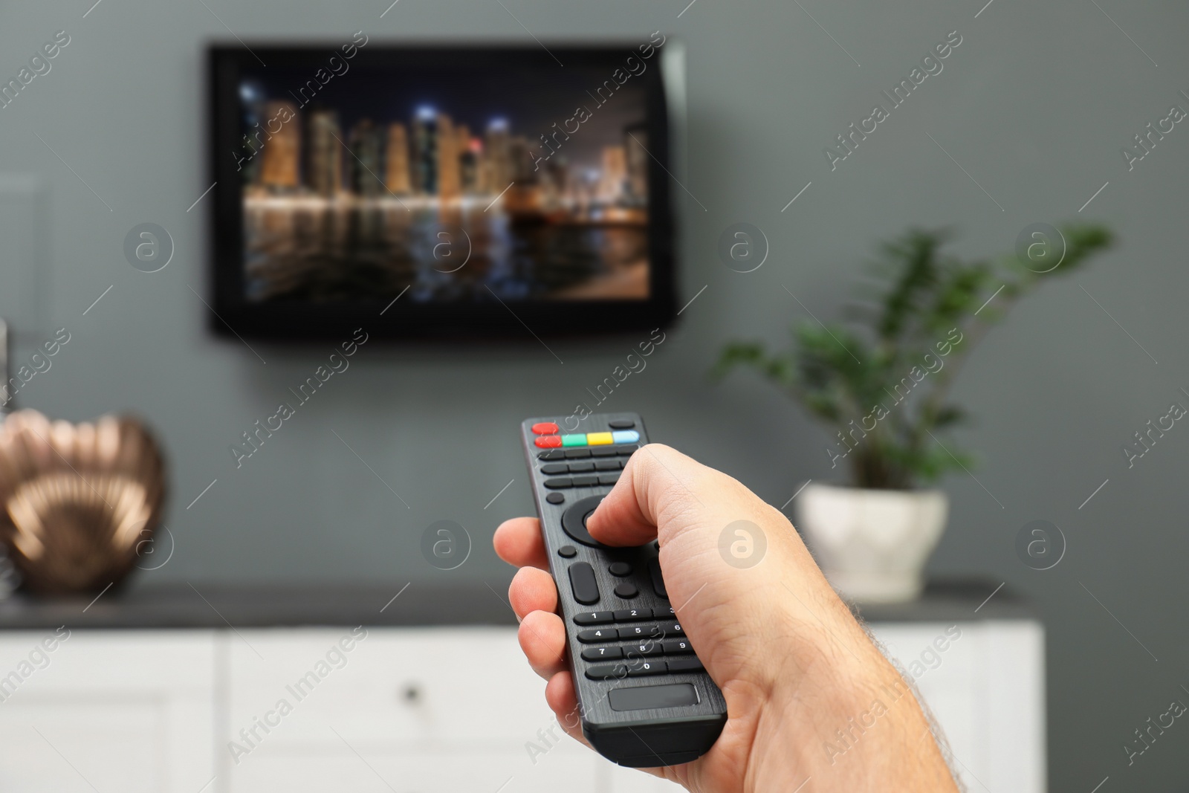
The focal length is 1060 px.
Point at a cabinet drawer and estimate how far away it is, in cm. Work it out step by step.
Position in the image: (382, 690)
Edge pixels: (229, 685), (541, 692)
Apparent size = √((541 − 229)² + (692 − 685)²) = 312 px
Physical size ≈ 42.6 cm
Depth = focal length × physical size / apparent size = 1060 × 42.6 / 312 = 144.7 cm
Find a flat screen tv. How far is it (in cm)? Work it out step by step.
Position in the image: (441, 190)
Edge pixels: (213, 190), (669, 186)
Apparent size = √((669 − 213)² + (190 − 186)²) = 456 px
Physical size ≈ 73.6 cm
Depth = focal length × physical size / apparent size = 1060 × 73.6 / 456 = 171.1 cm
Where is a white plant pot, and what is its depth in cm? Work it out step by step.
Position in the image: (873, 537)
Edge pixels: (797, 525), (935, 547)
Apparent size = √((935 − 797)² + (547 − 525)²) = 140 px
Physical size ≈ 20.2 cm
Depth = focal length × physical size / apparent size = 1060 × 20.2 / 140 = 152.9 cm
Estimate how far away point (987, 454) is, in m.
1.778
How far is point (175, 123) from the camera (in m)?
1.774
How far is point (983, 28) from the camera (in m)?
1.788
